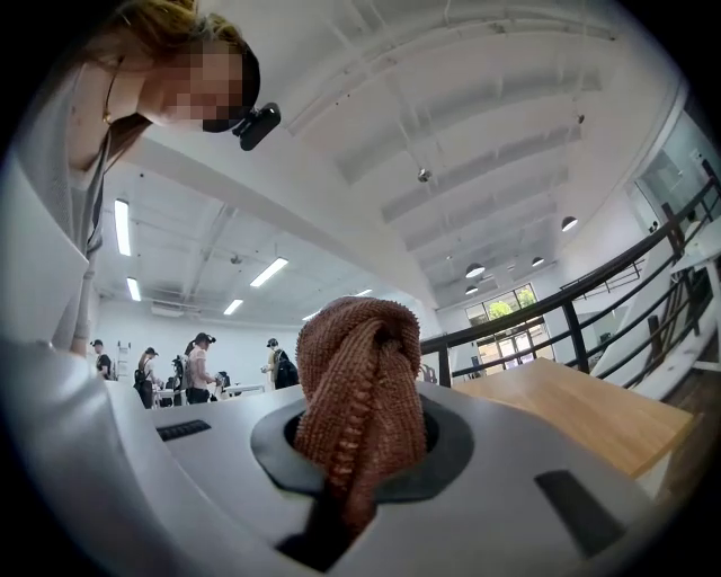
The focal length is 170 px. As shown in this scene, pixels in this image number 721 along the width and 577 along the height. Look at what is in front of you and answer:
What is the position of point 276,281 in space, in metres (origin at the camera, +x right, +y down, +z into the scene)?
(-2.789, -0.343, 5.017)

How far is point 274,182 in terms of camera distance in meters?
1.162

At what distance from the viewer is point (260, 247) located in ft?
11.677

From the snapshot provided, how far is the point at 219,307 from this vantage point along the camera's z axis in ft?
17.137

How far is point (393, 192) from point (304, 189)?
2.227 metres

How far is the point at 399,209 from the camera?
3.527 m

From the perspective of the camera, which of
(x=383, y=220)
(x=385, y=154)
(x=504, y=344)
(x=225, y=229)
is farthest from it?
(x=504, y=344)

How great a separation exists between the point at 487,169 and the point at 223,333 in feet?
30.704

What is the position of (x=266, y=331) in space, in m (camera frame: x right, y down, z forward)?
(-4.381, 1.768, 6.867)

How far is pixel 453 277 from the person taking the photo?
7.050 meters

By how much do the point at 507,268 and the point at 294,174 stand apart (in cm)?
773.0

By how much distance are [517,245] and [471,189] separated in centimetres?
413.3

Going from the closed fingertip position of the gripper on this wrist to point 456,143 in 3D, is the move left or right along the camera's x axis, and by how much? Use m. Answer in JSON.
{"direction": "right", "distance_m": 1.588}

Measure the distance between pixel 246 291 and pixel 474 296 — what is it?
29.807 feet

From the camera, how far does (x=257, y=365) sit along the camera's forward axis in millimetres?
6018

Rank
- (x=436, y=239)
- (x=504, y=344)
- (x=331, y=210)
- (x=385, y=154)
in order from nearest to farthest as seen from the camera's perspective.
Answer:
(x=331, y=210) → (x=385, y=154) → (x=436, y=239) → (x=504, y=344)

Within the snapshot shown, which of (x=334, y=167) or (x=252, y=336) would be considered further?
(x=252, y=336)

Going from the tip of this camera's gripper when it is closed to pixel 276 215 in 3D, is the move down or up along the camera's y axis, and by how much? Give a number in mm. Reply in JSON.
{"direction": "up", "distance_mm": 674}

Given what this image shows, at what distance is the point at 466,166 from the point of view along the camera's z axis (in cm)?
265.0

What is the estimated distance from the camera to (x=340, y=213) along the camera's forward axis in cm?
200.8

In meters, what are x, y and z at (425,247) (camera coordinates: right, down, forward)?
(1.816, -1.353, 4.920)

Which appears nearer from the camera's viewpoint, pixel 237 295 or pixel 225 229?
pixel 225 229

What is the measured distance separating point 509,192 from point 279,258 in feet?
18.562

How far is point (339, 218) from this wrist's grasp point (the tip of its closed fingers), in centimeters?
207.5

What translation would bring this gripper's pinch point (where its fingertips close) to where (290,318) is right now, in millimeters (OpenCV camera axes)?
(-3445, 1157, 7326)

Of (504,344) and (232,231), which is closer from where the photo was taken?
(232,231)

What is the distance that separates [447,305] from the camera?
291.95 inches
